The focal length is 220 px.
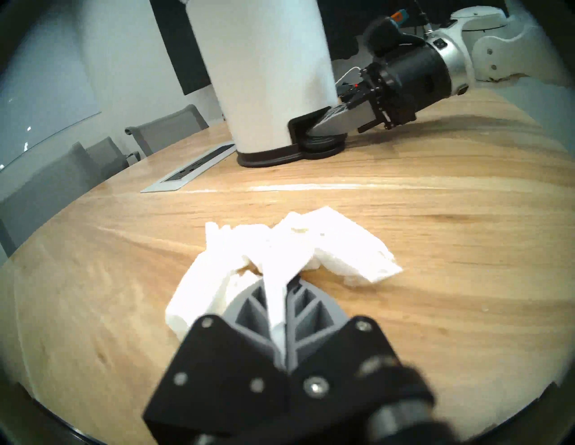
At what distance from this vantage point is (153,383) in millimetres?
88

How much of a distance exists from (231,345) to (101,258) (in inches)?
9.04

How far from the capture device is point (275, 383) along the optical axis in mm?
54

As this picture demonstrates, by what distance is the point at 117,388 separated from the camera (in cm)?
8.7

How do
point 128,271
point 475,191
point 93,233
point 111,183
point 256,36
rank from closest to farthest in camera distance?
point 475,191, point 128,271, point 256,36, point 93,233, point 111,183

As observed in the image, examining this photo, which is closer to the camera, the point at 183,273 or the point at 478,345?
the point at 478,345

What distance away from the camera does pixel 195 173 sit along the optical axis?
0.36 metres

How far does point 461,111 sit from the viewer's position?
302 millimetres

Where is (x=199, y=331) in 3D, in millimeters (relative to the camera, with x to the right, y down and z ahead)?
(-30, 39, 72)

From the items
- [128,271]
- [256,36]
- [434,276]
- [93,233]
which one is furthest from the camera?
[93,233]

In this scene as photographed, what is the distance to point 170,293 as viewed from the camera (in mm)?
139

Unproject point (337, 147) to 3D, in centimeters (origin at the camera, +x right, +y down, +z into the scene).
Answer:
(6.4, -9.1, 26.6)

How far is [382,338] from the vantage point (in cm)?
6.6

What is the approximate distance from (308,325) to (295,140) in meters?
0.23

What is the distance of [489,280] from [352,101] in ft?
0.72

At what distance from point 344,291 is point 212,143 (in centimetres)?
60.2

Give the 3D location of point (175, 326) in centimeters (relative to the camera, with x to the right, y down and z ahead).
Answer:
(-5.6, 5.3, 10.3)

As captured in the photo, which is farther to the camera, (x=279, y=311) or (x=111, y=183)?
(x=111, y=183)

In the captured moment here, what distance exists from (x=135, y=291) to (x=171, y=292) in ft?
0.12

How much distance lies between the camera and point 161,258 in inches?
6.92

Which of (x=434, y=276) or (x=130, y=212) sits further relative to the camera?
(x=130, y=212)

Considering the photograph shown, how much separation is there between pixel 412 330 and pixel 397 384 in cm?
4.0

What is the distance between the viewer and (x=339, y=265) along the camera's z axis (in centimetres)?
10.7
